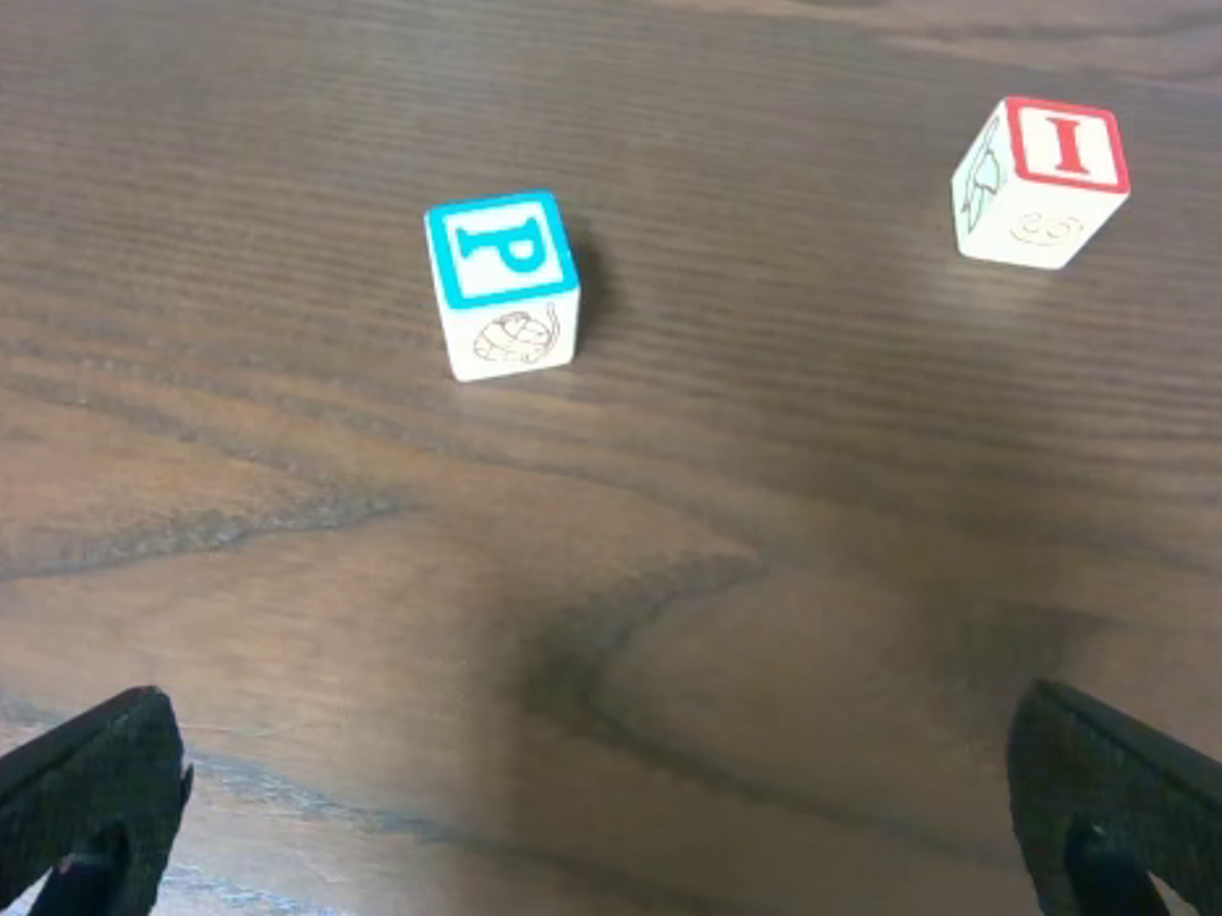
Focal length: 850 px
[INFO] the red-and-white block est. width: 4.3 cm
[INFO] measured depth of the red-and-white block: 20.7 cm
